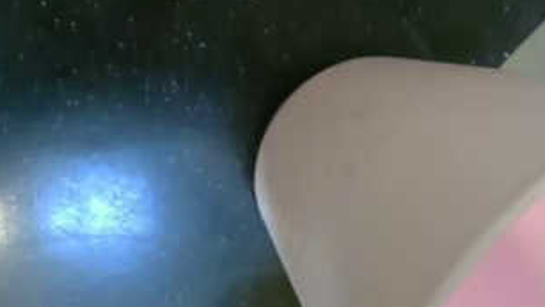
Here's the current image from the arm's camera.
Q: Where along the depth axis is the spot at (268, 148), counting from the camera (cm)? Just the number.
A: 14.4
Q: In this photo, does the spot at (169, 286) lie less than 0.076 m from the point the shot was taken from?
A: No
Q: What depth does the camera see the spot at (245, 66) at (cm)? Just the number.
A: 14.6
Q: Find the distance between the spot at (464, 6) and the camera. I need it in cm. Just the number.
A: 16.8
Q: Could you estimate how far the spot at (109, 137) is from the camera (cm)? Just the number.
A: 13.6
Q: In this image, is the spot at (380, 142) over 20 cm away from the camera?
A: No
